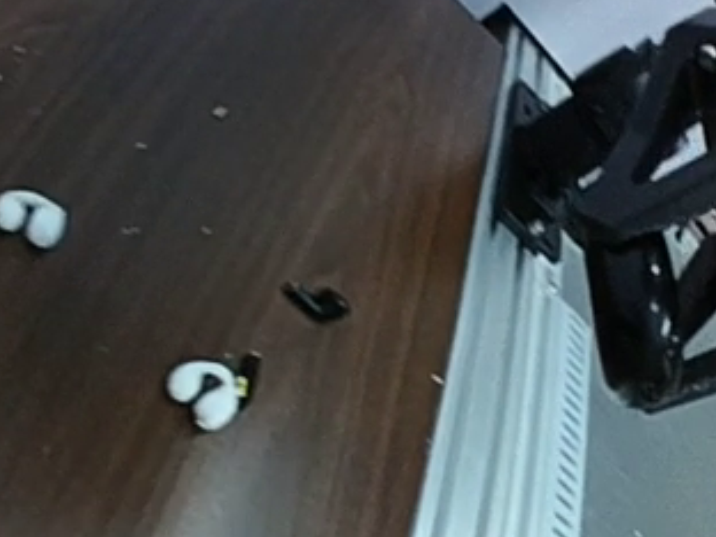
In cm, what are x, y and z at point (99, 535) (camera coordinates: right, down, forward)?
(-9.0, 9.4, 25.0)

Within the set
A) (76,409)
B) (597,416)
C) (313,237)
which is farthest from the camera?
(597,416)

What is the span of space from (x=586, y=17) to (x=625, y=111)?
263 mm

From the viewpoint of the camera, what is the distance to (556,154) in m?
0.579

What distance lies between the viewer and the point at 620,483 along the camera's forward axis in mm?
502

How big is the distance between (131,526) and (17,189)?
0.454 ft

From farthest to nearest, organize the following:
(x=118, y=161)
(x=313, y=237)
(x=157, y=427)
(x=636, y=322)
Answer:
(x=313, y=237), (x=118, y=161), (x=157, y=427), (x=636, y=322)

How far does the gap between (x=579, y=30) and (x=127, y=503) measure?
66.2cm

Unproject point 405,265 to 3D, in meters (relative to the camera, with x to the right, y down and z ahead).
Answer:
(0.027, -0.002, 0.446)

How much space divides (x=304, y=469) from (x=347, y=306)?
0.292 ft

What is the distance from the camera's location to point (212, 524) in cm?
28.3

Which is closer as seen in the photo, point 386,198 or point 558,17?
point 386,198

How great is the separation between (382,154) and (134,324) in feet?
0.750

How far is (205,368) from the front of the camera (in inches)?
11.82

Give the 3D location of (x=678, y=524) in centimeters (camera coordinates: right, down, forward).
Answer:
(24.5, 19.7, 53.7)

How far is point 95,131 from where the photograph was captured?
1.079 ft

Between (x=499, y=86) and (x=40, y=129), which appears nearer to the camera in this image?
(x=40, y=129)

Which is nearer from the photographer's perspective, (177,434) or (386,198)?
(177,434)

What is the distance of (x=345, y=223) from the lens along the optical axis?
422mm

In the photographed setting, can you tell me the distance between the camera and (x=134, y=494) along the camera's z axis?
267 millimetres

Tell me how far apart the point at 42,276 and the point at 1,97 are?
3.29 inches

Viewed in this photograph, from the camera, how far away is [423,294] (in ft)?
1.451

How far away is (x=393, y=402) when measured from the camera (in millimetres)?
385
